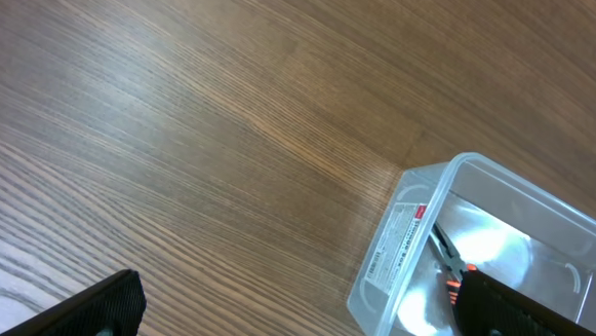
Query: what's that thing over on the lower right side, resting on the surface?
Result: a clear plastic bin
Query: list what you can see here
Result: wooden surface, clear plastic bin with a label, dark tool with orange-red parts, black gripper fingers
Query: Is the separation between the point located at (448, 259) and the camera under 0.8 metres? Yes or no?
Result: Yes
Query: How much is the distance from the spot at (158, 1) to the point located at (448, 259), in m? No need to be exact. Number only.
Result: 0.39
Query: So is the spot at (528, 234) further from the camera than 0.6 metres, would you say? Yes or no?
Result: No
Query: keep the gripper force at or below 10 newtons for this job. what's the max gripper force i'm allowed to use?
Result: 10 newtons
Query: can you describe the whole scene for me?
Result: a clear plastic bin with a white label sits on a brown wood-grain surface, toward the lower right. inside it is a dark tool with orange-red parts, partly hidden by a gripper finger. the rest of the surface looks empty, and the black gripper fingers show at the bottom corners.
